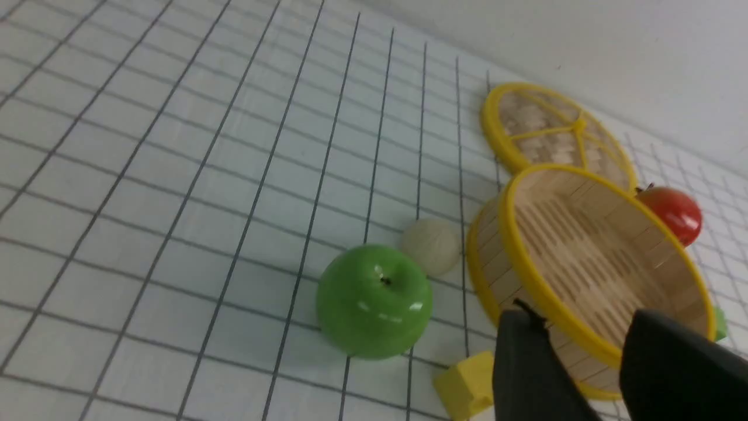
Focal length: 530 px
Query: the green apple vs the steamer basket at (575, 252), which is further away
Result: steamer basket
Query: What does the green apple measure across? [cm] Digits only.
Result: 7.6
Query: Give me the direct distance from the green apple at (375, 304) to the steamer basket at (575, 252). [cm] Digits only.
Result: 26.1
